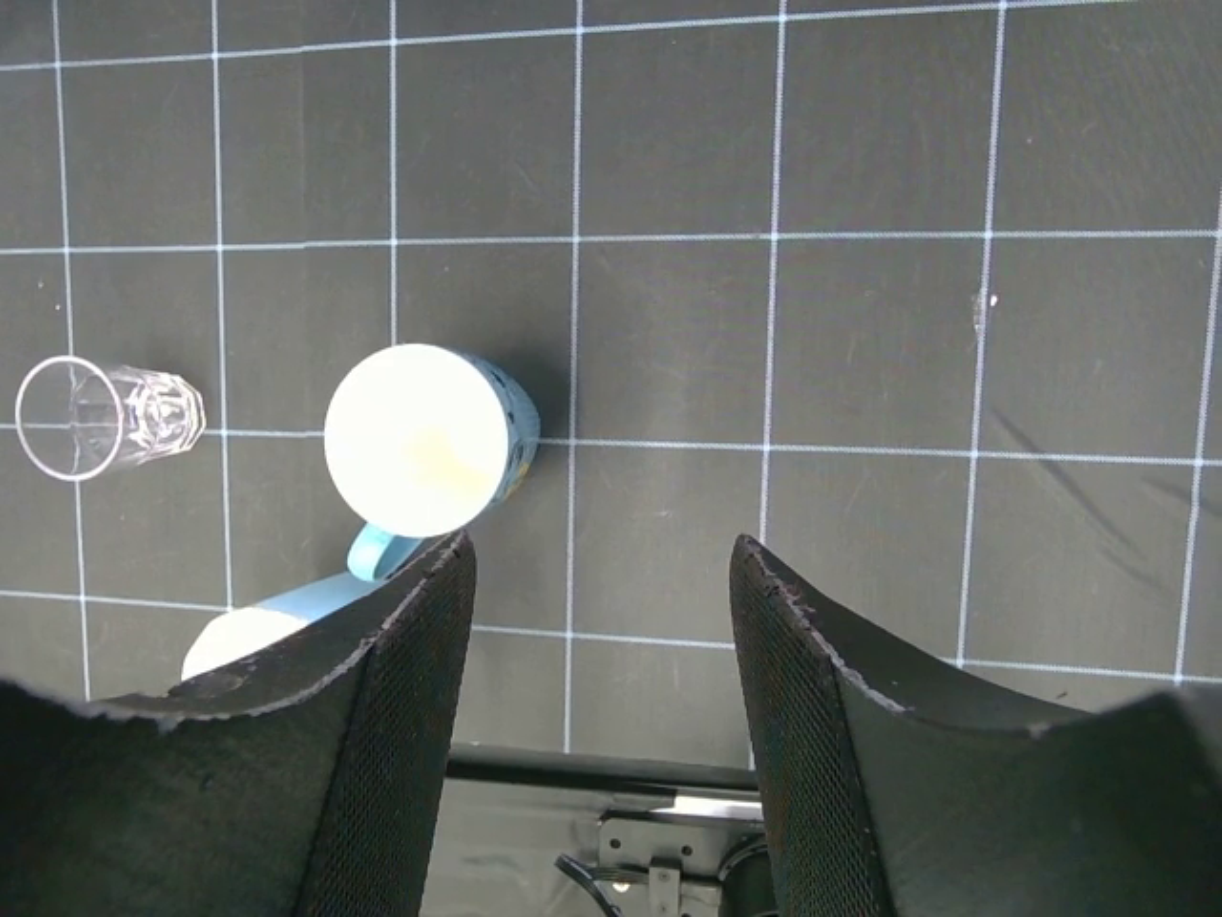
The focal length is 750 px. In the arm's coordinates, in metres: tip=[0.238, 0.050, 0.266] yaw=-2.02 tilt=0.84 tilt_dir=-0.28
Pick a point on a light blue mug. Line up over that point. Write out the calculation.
Light blue mug: at (472, 415)
Going straight down, the gripper lands at: (692, 467)
Gap right in the picture ≈ -0.084 m
Gap up in the picture ≈ 0.027 m
Picture right, in the arm's axes = (cos(yaw), sin(yaw)) = (cos(-2.02), sin(-2.02)) = (-0.434, -0.901)
Picture up, in the arm's axes = (-sin(yaw), cos(yaw)) = (0.901, -0.434)
Move = gap right × picture right + gap up × picture up = -0.084 × (-0.434, -0.901) + 0.027 × (0.901, -0.434) = (0.061, 0.064) m
Target = tip + move = (0.238, 0.050) + (0.061, 0.064) = (0.299, 0.114) m
Length of the move = √(0.061² + 0.064²) = 0.088 m
Lined up before moving (within 0.02 m)? 0.088 ≥ 0.02, so no
